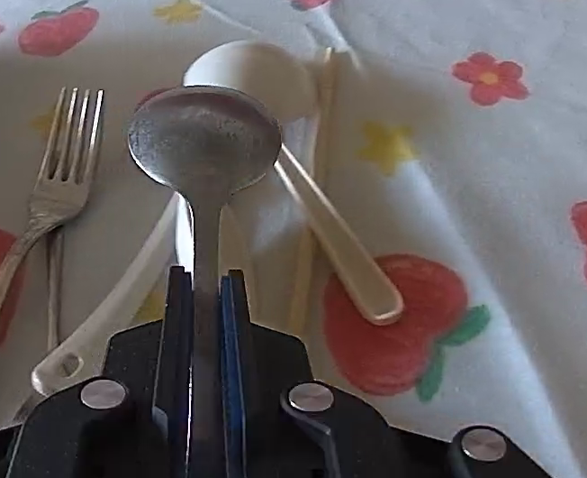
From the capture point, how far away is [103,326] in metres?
0.174

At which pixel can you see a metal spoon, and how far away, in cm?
(203, 136), 15.0 cm

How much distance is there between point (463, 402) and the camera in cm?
15.8

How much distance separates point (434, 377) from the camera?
6.42 inches

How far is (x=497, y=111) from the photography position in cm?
22.0

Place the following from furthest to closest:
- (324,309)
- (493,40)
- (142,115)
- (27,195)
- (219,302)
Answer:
(493,40) > (27,195) > (324,309) > (142,115) > (219,302)

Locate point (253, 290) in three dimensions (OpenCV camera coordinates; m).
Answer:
(-0.013, 0.017, 0.181)

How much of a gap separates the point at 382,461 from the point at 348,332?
0.101 metres

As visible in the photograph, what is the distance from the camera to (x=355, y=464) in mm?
72

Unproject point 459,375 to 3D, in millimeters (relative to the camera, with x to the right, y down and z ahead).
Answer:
(52, 43, 163)

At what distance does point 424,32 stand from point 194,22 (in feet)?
0.388

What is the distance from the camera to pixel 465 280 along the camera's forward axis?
0.180 meters

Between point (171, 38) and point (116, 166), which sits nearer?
point (116, 166)

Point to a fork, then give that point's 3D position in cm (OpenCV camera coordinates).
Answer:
(47, 209), at (-9.7, -1.0, 20.5)

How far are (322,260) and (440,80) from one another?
103mm

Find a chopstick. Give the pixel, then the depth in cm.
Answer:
[324,132], 21.8 cm

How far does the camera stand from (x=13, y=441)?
7.3 cm

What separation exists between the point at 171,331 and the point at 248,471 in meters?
0.034

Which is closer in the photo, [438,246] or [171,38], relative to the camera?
[438,246]

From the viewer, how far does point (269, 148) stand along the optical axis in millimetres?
153
